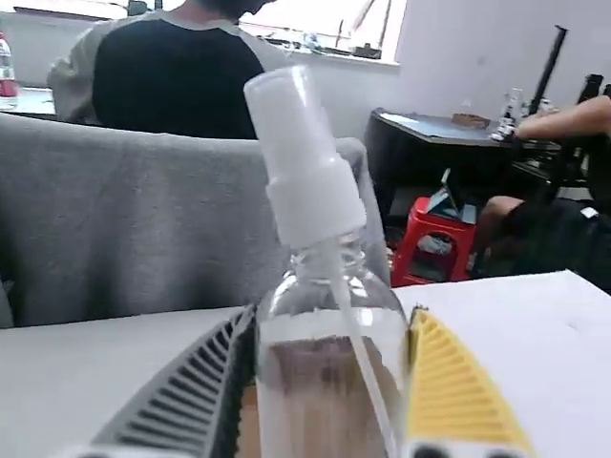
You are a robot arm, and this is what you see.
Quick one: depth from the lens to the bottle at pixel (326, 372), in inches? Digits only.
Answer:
4.1
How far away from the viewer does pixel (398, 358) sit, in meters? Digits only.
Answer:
0.110
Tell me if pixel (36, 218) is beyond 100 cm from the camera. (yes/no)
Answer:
No
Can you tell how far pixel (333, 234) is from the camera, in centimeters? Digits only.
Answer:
10.4
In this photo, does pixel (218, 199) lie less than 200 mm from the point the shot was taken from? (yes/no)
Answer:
No
